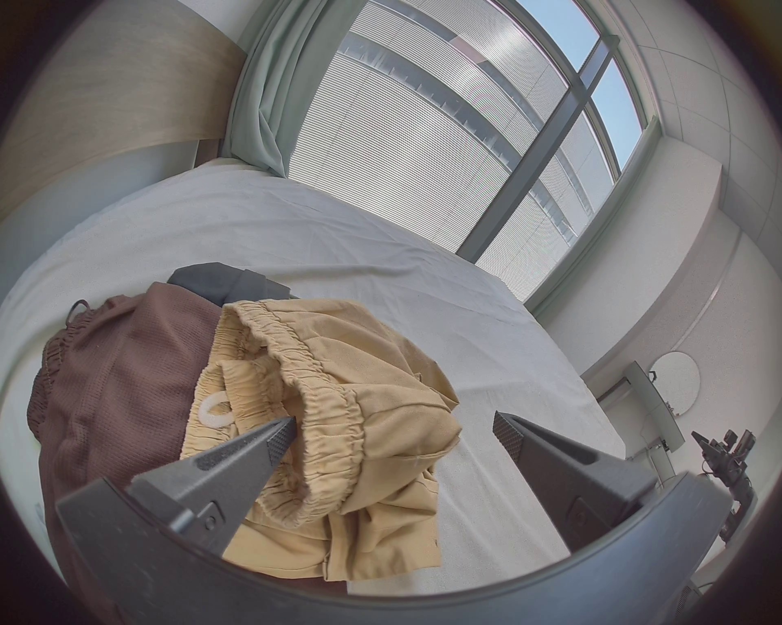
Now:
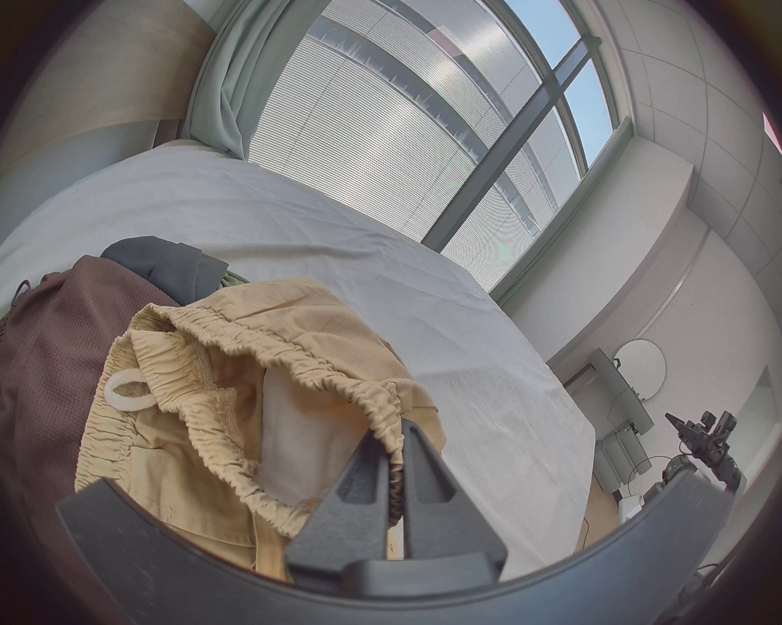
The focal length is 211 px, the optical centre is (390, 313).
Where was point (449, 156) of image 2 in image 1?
[479, 162]
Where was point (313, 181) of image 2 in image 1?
[351, 196]
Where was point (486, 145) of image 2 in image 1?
[518, 151]
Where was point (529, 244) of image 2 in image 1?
[565, 251]
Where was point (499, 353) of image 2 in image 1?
[534, 368]
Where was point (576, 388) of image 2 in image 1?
[611, 403]
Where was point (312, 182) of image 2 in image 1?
[350, 197]
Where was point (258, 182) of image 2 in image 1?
[301, 201]
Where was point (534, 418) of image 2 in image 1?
[566, 434]
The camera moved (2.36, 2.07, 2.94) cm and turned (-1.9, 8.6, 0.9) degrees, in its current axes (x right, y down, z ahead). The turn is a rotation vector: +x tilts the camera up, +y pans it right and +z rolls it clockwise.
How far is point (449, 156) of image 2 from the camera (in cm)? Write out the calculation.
In image 1: (479, 162)
Lens distortion: too large to triangulate
Depth ≈ 109.4 cm
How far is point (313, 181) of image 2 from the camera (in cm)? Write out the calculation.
In image 1: (351, 196)
Lens distortion: too large to triangulate
Depth ≈ 93.0 cm
